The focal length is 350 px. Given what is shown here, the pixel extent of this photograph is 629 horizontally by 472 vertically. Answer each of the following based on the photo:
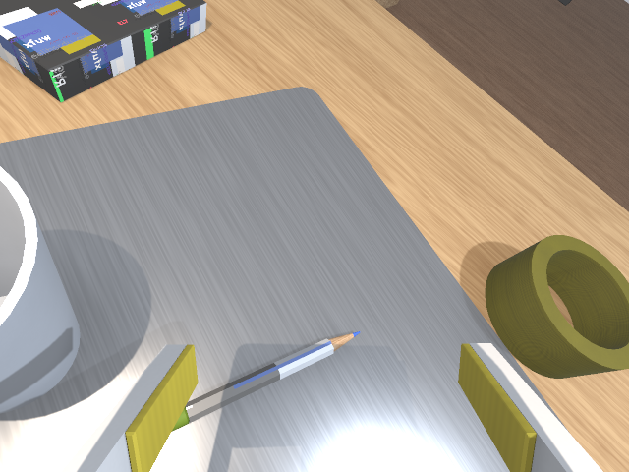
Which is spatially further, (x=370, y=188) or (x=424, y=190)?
(x=424, y=190)

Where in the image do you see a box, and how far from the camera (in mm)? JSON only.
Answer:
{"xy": [91, 37], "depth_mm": 259}

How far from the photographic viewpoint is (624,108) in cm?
204.7

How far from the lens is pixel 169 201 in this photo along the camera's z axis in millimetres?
248

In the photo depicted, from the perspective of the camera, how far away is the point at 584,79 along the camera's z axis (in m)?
2.072

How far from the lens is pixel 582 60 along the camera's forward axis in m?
2.195

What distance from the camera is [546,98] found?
1817mm

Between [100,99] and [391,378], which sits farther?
[100,99]

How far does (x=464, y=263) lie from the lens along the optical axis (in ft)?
0.995

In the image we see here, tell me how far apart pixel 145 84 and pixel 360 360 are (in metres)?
0.272

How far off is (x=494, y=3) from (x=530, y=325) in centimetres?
264.6

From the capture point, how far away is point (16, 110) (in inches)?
9.66

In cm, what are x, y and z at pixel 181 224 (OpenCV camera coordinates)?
(-9.1, -0.8, 24.2)

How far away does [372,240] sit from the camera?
0.285m

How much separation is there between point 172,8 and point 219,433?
326 millimetres

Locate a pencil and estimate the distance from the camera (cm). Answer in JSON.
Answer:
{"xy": [258, 380], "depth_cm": 20.2}

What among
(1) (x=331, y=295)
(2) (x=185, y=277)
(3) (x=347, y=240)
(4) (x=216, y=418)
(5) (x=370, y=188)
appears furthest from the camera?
(5) (x=370, y=188)

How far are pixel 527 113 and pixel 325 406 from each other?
1909 millimetres

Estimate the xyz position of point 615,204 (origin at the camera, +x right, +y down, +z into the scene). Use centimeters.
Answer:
(35.4, -3.8, 41.7)
